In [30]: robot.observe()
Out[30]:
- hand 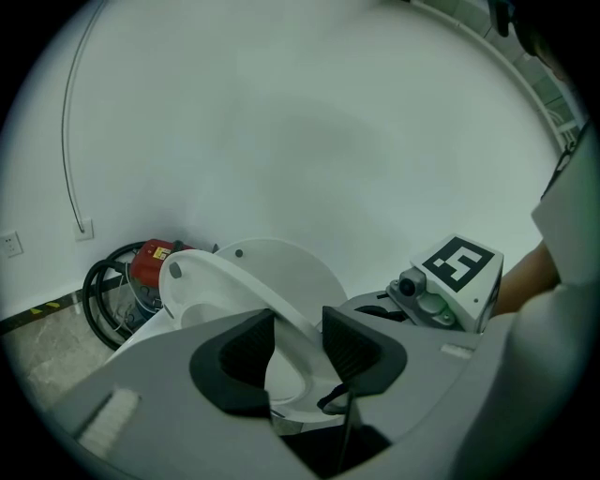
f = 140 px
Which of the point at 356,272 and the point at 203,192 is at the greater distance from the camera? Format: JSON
{"answer": "point at 203,192"}

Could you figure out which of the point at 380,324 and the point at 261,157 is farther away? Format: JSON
{"answer": "point at 261,157"}

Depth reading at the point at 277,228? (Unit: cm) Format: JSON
{"answer_cm": 59.7}

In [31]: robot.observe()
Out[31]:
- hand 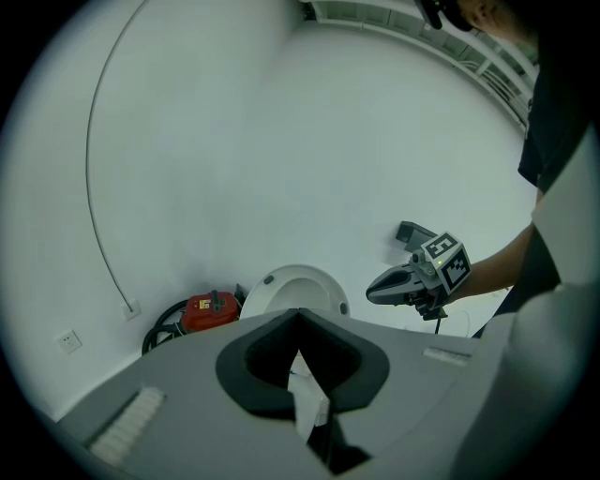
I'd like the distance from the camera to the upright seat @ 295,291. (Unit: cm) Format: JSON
{"answer_cm": 46.8}

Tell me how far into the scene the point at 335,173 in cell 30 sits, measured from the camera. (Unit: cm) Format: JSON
{"answer_cm": 48.8}

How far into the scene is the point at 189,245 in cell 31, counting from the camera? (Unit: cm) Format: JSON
{"answer_cm": 67.9}

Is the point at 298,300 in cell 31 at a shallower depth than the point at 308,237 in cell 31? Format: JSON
{"answer": true}

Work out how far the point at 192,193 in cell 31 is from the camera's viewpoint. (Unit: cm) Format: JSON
{"answer_cm": 59.1}

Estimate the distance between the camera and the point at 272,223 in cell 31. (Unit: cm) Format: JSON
{"answer_cm": 78.3}

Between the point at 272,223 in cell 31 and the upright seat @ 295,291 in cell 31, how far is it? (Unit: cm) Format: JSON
{"answer_cm": 43.7}

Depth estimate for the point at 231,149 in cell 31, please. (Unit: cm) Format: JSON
{"answer_cm": 72.7}

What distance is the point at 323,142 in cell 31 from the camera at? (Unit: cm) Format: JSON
{"answer_cm": 65.3}

